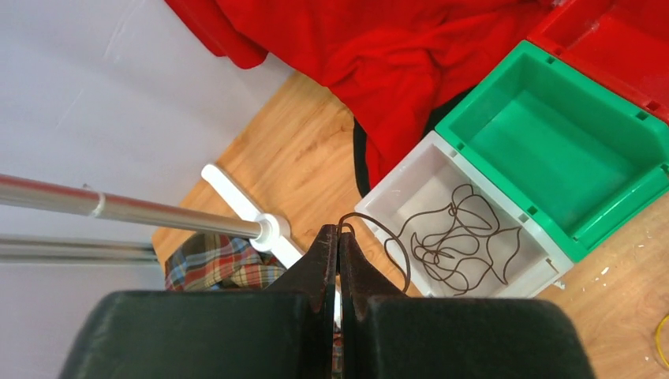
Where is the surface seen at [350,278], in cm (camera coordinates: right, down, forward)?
(0.3, 2.2, 8.9)

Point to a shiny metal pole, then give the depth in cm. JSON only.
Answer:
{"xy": [118, 208], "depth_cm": 30.5}

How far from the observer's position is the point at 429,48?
0.40 metres

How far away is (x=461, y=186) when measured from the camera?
0.40 meters

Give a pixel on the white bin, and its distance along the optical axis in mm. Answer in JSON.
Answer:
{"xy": [398, 170], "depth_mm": 366}

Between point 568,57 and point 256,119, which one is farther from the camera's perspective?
point 256,119

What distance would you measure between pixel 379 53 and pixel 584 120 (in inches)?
9.25

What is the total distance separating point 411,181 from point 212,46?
0.31 meters

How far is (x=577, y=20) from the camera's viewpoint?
343 millimetres

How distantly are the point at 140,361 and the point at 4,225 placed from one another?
2.119 ft

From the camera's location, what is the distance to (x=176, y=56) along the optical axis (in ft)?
1.47

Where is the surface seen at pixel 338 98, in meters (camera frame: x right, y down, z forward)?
(-0.004, -0.144, 0.518)

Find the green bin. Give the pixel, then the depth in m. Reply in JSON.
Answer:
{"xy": [553, 133], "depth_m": 0.370}

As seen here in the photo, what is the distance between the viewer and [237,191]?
1.806ft

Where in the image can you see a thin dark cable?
(457, 238)

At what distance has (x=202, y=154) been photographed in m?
0.59

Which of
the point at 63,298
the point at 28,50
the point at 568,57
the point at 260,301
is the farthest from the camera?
the point at 63,298

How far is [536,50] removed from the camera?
0.32 metres

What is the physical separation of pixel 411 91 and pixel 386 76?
1.48 inches

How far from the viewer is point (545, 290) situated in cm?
34.8

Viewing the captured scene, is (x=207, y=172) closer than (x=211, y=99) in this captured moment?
No
